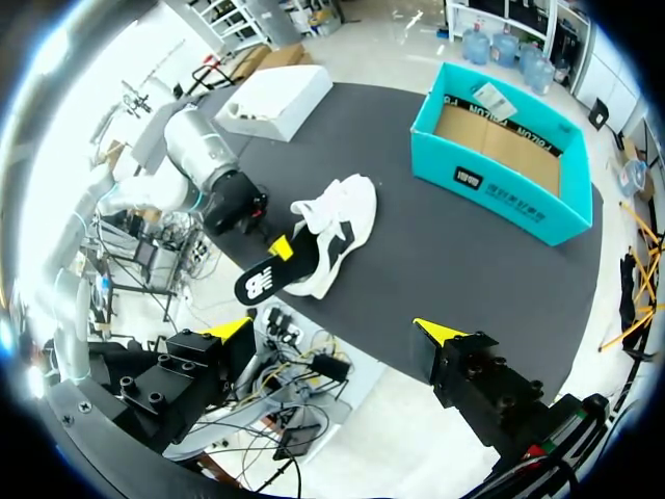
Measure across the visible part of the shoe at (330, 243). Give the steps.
Actual size ≈ 23.2 cm
Endpoints: (326, 292), (336, 180)
Size in the image = sqrt((336 - 326)^2 + (292 - 180)^2) = 112 px
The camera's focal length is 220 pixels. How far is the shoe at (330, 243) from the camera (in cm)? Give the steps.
Depth = focal length * actual size / size in the image = 220 * 23.2 / 112 = 45.6 cm
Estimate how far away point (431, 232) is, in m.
0.435
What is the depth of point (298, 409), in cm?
82.5
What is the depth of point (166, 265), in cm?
157.0
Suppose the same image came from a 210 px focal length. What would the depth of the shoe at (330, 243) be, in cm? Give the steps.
Depth = focal length * actual size / size in the image = 210 * 23.2 / 112 = 43.5 cm
